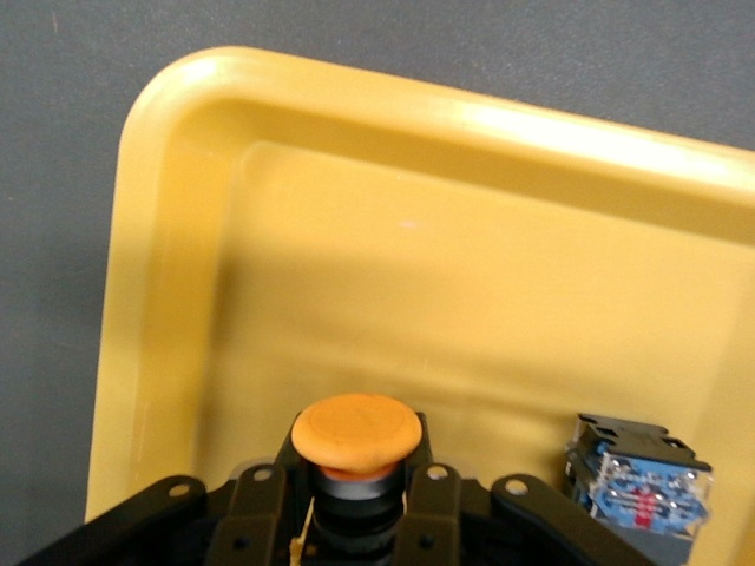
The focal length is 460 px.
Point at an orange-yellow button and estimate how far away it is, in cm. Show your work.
Pixel: (355, 433)
Endpoints: (291, 434), (420, 434)
Size in pixels = 420 - 291 = 129 px
Real size: about 3.7 cm
Distance = focal length * real size / size in pixels = 460 * 3.7 / 129 = 13.2 cm
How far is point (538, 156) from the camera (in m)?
0.14
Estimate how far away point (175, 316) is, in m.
0.16
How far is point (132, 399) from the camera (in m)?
0.15
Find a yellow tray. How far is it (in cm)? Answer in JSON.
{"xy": [504, 265], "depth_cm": 16.4}
